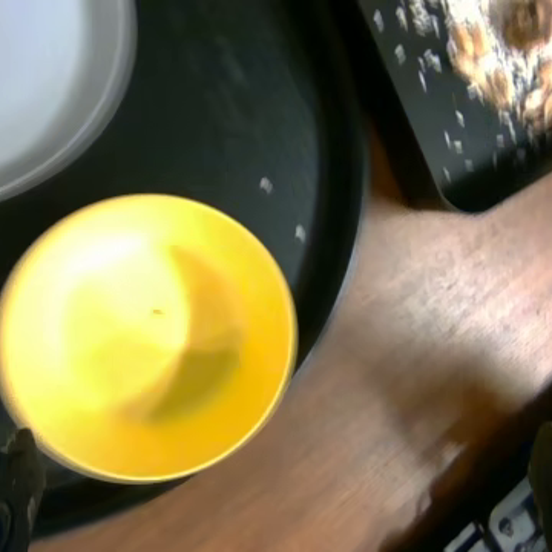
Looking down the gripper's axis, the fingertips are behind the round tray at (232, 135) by 20.5 cm.
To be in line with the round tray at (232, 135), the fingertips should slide 3.1 cm to the left.
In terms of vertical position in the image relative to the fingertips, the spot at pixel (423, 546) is further down.
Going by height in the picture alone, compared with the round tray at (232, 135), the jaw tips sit lower.
